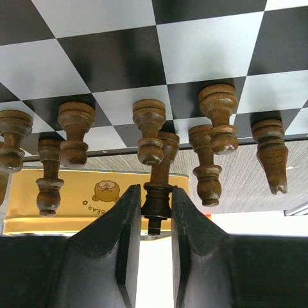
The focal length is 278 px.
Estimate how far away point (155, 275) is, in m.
0.639
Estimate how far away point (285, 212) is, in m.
0.654
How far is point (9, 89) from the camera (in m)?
0.112
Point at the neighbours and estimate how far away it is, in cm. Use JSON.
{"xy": [208, 173], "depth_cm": 14.2}
